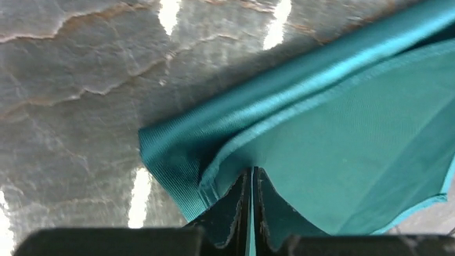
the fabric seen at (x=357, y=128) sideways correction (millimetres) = right by 62
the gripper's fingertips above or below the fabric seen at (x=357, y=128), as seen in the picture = below
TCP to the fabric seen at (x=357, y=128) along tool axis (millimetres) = 38
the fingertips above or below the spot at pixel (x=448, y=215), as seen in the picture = above
